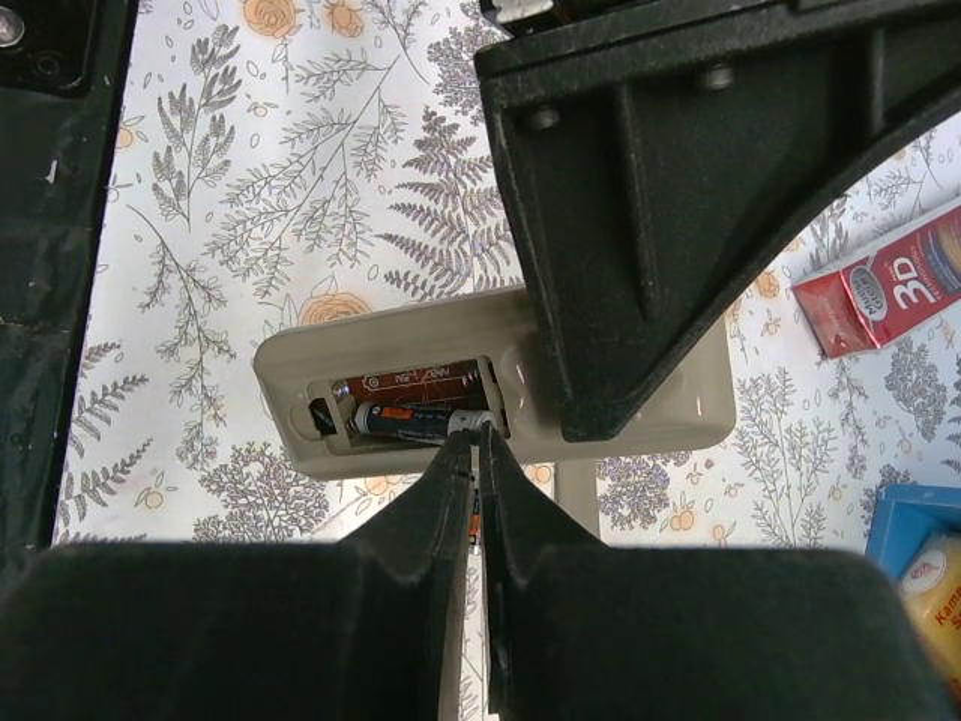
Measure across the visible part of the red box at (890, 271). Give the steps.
True span ≈ 5.9 cm
Endpoints: (874, 241), (918, 324)
Span in pixels = sqrt((918 - 874)^2 + (324 - 241)^2) = 94 px
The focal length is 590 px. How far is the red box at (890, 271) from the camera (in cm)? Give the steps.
Distance from the camera = focal length * true span / span in pixels = 590 * 5.9 / 94 = 37.0 cm
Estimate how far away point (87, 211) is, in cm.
27.7
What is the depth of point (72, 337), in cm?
26.9
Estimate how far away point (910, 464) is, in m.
0.406
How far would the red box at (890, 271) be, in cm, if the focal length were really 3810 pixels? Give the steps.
Distance from the camera = focal length * true span / span in pixels = 3810 * 5.9 / 94 = 239.1 cm
